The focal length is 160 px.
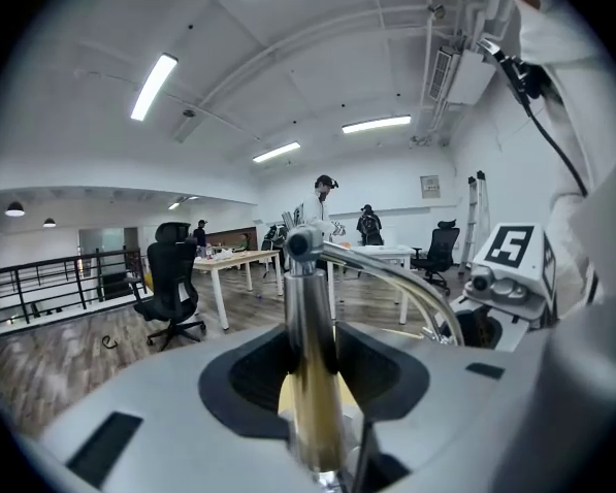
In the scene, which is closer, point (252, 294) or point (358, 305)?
point (358, 305)

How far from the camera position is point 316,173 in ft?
13.936

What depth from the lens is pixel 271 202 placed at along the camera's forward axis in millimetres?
4963

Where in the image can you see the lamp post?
(311, 394)

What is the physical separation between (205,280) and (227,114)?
390.1cm

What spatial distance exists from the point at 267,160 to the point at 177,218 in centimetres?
435.0

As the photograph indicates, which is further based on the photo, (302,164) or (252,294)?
(302,164)

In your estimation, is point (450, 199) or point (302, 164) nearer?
point (450, 199)

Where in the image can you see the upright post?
(303, 291)

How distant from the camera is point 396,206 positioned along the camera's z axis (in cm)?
345.3

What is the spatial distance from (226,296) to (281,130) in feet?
12.043

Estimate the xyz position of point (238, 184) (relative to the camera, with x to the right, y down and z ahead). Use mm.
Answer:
(-2110, -1899, 4351)

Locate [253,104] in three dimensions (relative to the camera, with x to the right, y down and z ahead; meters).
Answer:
(-1.042, -2.662, 2.240)

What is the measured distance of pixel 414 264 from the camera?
2.175 metres

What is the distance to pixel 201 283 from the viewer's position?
3.392 meters

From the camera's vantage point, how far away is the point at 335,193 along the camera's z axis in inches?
160.97

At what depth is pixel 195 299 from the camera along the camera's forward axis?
127.4 centimetres

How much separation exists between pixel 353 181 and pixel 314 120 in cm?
179.1

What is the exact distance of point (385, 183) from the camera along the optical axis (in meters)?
3.488
